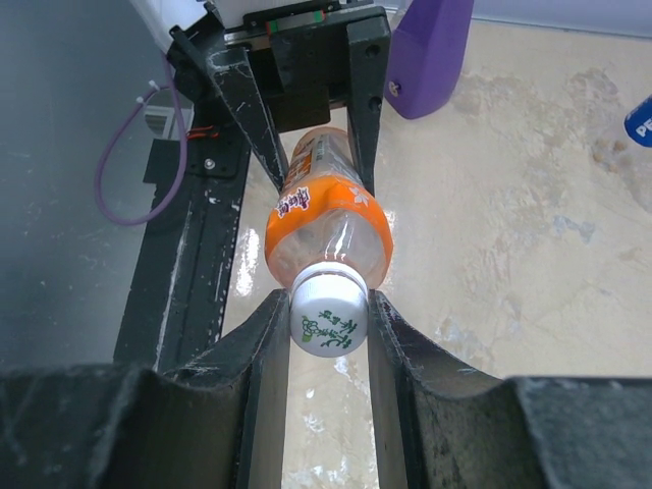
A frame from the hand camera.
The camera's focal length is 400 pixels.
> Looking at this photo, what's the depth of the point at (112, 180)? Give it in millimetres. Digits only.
509
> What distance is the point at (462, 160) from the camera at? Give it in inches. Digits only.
21.8
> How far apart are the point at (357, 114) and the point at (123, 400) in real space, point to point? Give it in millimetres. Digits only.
219
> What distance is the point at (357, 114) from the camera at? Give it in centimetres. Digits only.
23.0
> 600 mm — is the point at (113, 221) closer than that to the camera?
Yep
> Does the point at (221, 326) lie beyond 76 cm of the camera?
Nope
